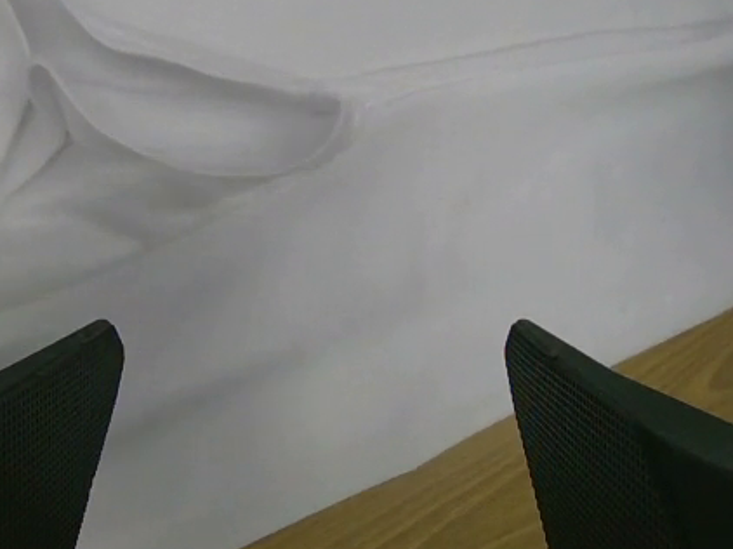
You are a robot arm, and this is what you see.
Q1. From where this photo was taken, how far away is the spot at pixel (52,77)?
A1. 7.3 inches

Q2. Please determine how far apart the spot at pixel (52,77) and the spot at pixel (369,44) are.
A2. 3.9 inches

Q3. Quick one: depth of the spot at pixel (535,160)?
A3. 10.1 inches

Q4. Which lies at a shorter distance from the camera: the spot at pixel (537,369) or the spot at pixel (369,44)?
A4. the spot at pixel (537,369)

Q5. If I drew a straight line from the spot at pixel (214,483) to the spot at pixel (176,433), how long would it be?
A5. 0.8 inches

